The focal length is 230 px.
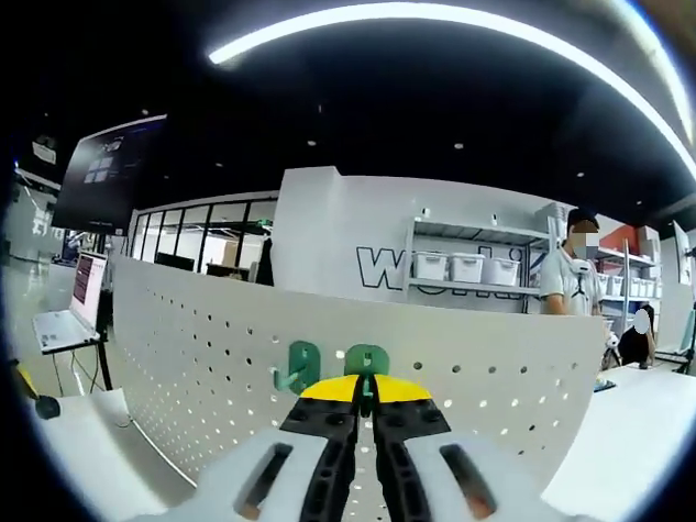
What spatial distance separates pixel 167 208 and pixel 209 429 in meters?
6.305

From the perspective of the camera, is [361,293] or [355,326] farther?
[361,293]

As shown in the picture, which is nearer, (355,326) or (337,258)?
(355,326)

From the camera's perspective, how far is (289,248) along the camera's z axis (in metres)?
2.753

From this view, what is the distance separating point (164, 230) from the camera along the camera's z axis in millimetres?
4561

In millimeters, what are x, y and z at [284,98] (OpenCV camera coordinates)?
(-633, -1564, 1777)

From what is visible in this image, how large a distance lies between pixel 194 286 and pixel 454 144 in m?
2.576

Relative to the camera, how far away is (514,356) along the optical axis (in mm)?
115

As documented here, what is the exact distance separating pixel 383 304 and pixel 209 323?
0.520ft

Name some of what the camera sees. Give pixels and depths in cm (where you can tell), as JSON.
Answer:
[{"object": "standing person", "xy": [573, 277]}, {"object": "laptop", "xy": [74, 310]}, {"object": "plate", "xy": [217, 348], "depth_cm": 17.7}, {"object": "green hook", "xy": [368, 363], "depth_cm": 12.3}]

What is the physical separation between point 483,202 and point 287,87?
2.520 m

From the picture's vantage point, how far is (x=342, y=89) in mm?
1651

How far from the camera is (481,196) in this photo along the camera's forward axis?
2469 millimetres

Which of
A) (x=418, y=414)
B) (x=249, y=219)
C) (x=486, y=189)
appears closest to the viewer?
(x=418, y=414)

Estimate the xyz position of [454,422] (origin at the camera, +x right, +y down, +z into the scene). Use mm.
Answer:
(72, 111, 118)

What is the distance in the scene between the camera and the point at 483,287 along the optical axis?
1780 mm

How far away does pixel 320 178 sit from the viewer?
284.3cm

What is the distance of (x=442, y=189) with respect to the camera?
8.545ft
